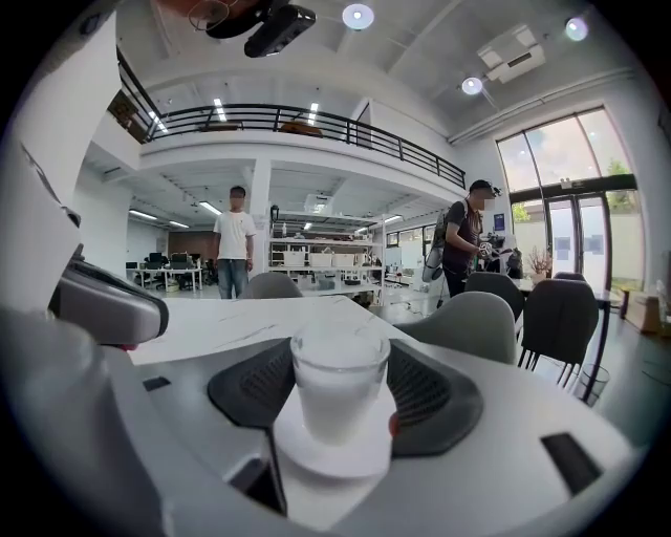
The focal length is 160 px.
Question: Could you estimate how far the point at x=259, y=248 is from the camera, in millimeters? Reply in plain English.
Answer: The estimated depth of the point at x=259, y=248 from the camera is 2108 mm.

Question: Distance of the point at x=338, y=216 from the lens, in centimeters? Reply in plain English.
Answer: The point at x=338, y=216 appears at a camera distance of 248.7 cm.

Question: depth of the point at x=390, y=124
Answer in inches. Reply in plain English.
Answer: Relative to the camera, the point at x=390, y=124 sits at a depth of 118.8 in.

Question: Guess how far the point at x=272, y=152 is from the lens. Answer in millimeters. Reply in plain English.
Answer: The point at x=272, y=152 has a depth from the camera of 2027 mm.

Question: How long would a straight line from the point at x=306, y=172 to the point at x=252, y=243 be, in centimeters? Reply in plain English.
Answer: The straight-line distance between the point at x=306, y=172 and the point at x=252, y=243 is 194.7 cm.

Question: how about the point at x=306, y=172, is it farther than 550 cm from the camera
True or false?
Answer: False.

